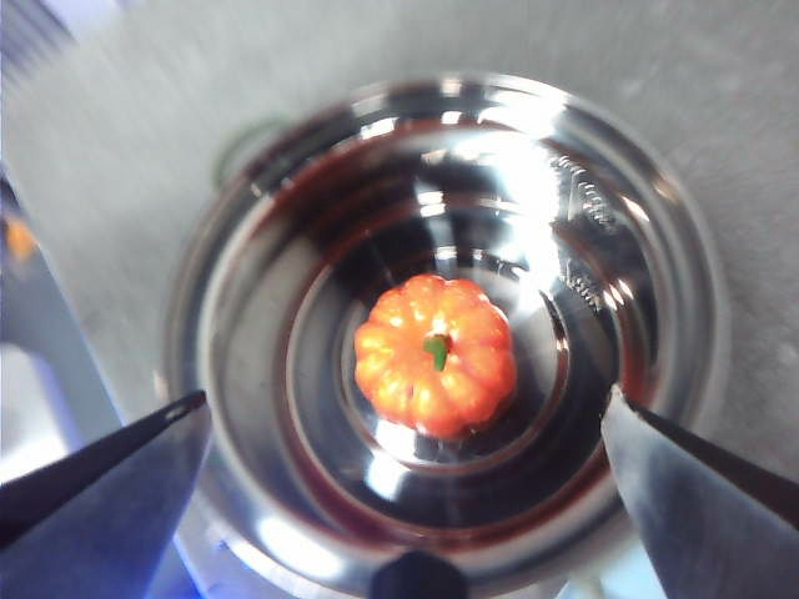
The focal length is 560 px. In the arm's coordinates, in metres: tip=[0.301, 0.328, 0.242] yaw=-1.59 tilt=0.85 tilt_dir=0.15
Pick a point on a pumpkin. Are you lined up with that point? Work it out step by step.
Pumpkin: pixel (436, 355)
Going straight down, the gripper lands at: (466, 498)
Offset right in the image ~ -0.007 m
Offset up in the image ~ 0.056 m
Image right, in the arm's axes = (cos(yaw), sin(yaw)) = (cos(-1.59), sin(-1.59)) = (-0.019, -1.000)
Image up, in the arm's axes = (-sin(yaw), cos(yaw)) = (1.000, -0.019)
Move = offset right * image right + offset up * image up = -0.007 * (-0.019, -1.000) + 0.056 * (1.000, -0.019) = (0.056, 0.006) m
Target = tip + move = (0.301, 0.328) + (0.056, 0.006) = (0.357, 0.334) m
Distance to move = sqrt(0.056**2 + 0.006**2) = 0.056 m
Lined up (within 0.02 m)? 0.056 >= 0.02, so no
